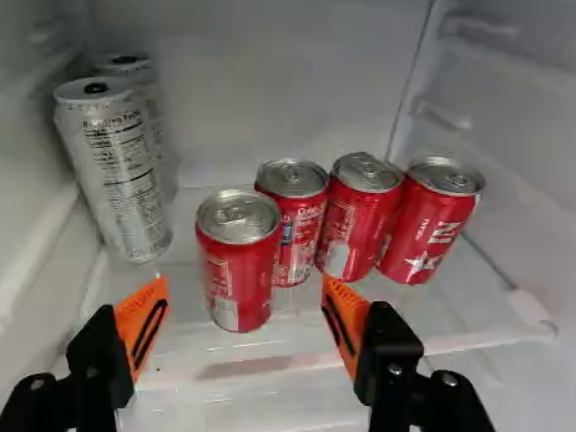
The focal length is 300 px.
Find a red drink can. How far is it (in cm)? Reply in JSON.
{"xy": [296, 182], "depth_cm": 22.0}
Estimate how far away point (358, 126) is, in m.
0.387
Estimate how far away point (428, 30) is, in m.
0.319
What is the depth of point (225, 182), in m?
0.414
